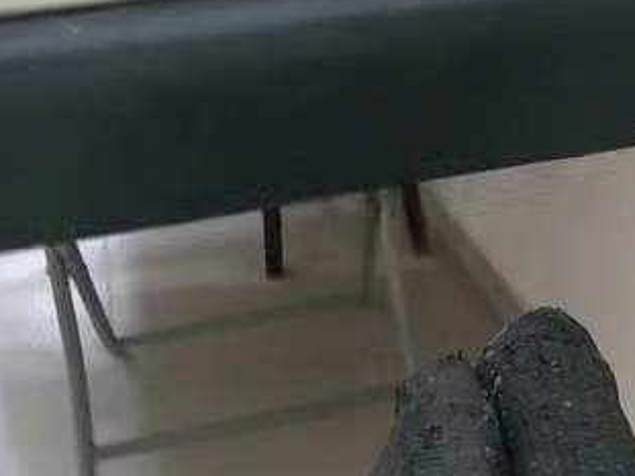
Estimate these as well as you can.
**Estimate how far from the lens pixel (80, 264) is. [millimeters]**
1186mm

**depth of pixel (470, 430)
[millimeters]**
72mm

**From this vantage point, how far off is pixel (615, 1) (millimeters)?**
489mm

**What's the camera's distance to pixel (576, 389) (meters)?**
0.076m

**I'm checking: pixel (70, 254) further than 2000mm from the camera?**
no

